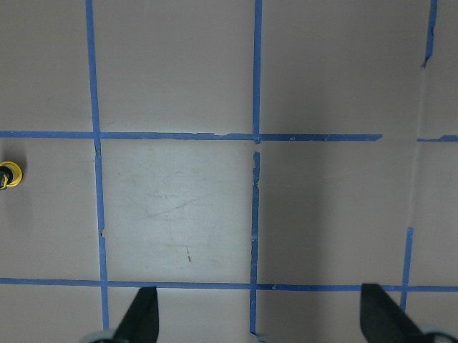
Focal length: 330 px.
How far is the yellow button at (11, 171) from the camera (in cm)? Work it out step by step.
Real size ≈ 3.8 cm
Edges: (11, 161), (11, 186)
Size in pixels = 186 - 161 = 25 px
Depth = focal length * real size / size in pixels = 330 * 3.8 / 25 = 50.2 cm
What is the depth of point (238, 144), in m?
0.498
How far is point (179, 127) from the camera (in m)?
0.496
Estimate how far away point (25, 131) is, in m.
0.502
